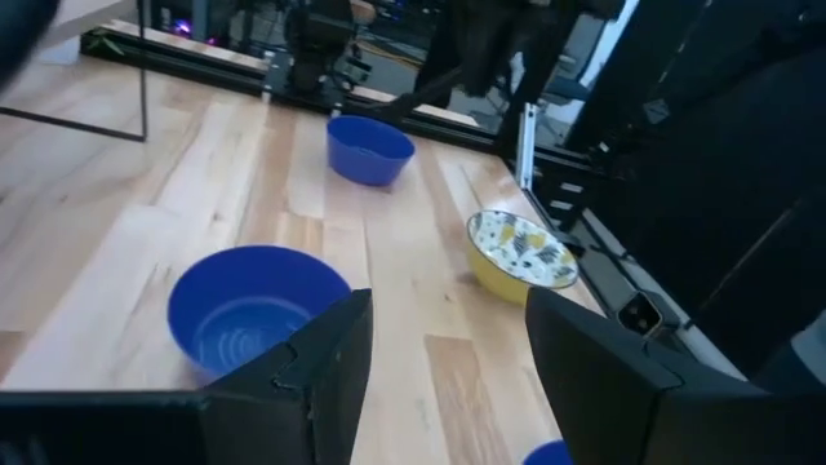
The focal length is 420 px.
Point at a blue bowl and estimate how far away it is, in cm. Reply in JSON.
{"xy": [256, 289], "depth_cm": 32.6}
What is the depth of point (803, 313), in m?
1.723
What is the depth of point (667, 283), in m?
2.290
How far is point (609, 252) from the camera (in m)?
2.582
